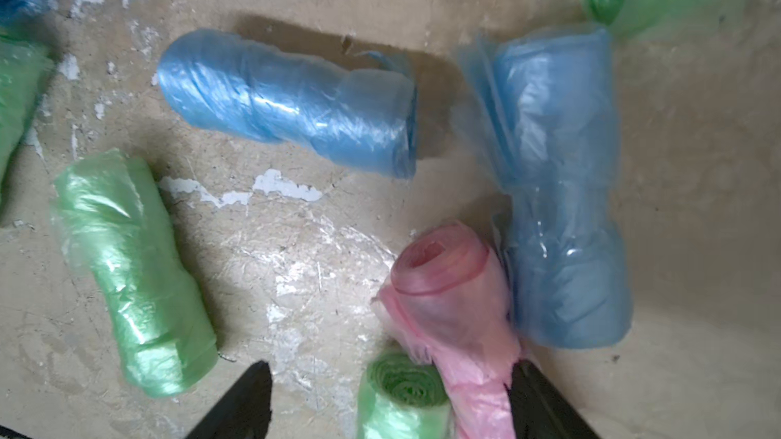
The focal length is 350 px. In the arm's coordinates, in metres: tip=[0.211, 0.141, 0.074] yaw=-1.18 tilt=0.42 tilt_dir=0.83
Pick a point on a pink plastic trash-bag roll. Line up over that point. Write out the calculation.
Pink plastic trash-bag roll: pixel (444, 299)
Spot straight below the gripper: (407, 324)
Gap right in the picture ≈ 0.013 m
Gap up in the picture ≈ 0.013 m
Picture right, in the arm's axes = (cos(yaw), sin(yaw)) = (cos(-1.18), sin(-1.18)) = (0.381, -0.925)
Picture up, in the arm's axes = (-sin(yaw), cos(yaw)) = (0.925, 0.381)
Move = gap right × picture right + gap up × picture up = 0.013 × (0.381, -0.925) + 0.013 × (0.925, 0.381) = (0.017, -0.007) m
New position = tip + move = (0.211, 0.141) + (0.017, -0.007) = (0.228, 0.134) m
Distance to move = √(0.017² + (-0.007)²) = 0.018 m
Lined up to begin with (within 0.02 m)? 0.018 < 0.02, so yes
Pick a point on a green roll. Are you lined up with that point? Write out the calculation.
Green roll: pixel (111, 220)
Spot straight below the gripper: (407, 324)
Gap right in the picture ≈ -0.132 m
Gap up in the picture ≈ 0.031 m
Picture right, in the arm's axes = (cos(yaw), sin(yaw)) = (cos(-1.18), sin(-1.18)) = (0.381, -0.925)
Picture up, in the arm's axes = (-sin(yaw), cos(yaw)) = (0.925, 0.381)
Move = gap right × picture right + gap up × picture up = -0.132 × (0.381, -0.925) + 0.031 × (0.925, 0.381) = (-0.022, 0.134) m
New position = tip + move = (0.211, 0.141) + (-0.022, 0.134) = (0.189, 0.275) m
Distance to move = √((-0.022)² + 0.134²) = 0.136 m
Lined up (within 0.02 m)? 0.136 ≥ 0.02, so no
